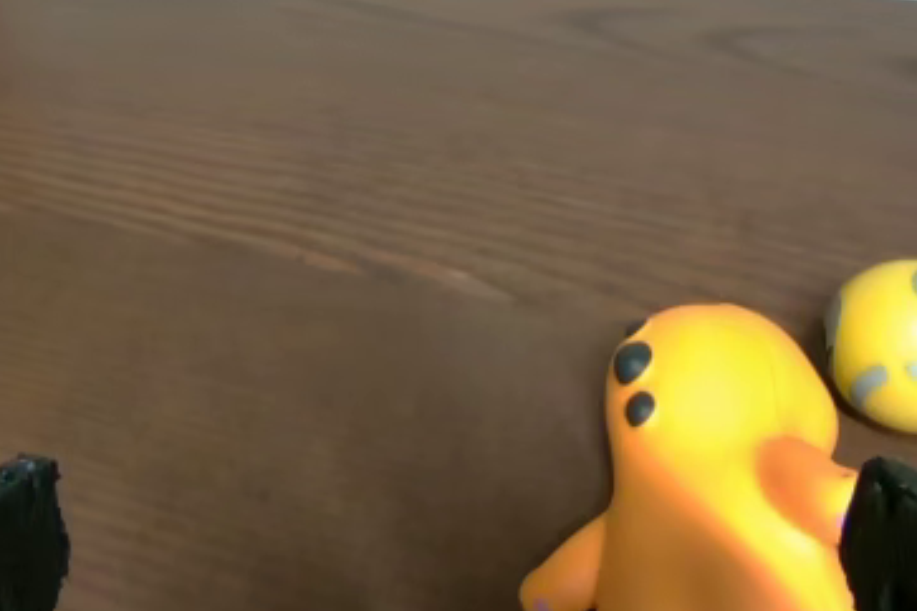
1. How far laterally do the gripper fingers have to travel to be aligned with the orange toy at 703,566?
(A) right by 6.1cm (B) left by 6.1cm
(A)
2. Before grasping, in my camera's picture, do I need to go up or down to point straight at the orange toy at 703,566?
(A) up (B) down
(B)
